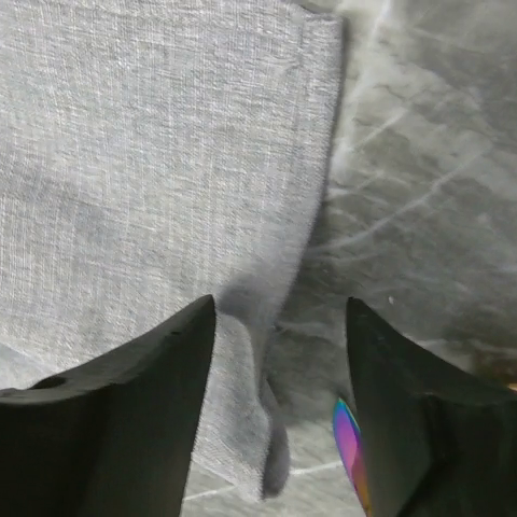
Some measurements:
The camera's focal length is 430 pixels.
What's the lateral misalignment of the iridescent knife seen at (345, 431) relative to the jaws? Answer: Something like 1.1 inches to the right.
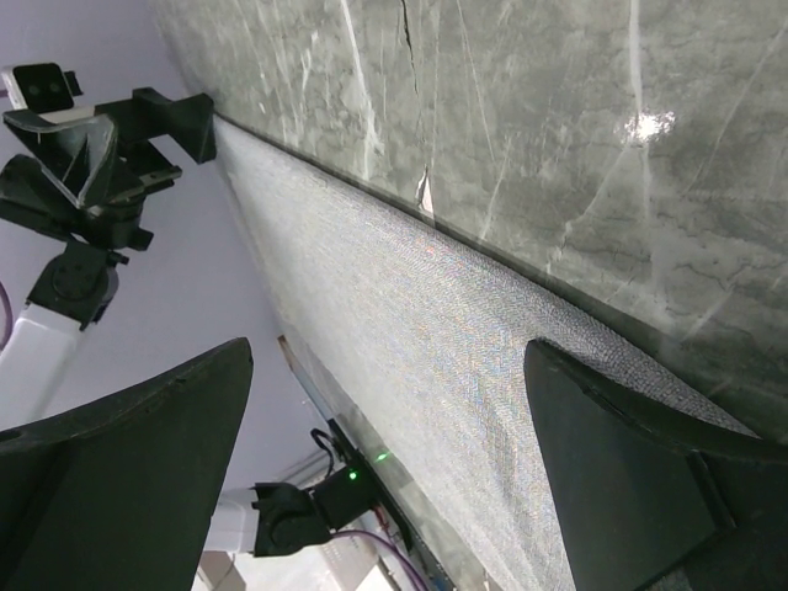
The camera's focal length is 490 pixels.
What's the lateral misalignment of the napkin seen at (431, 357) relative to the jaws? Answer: Something like 0.7 inches to the right.
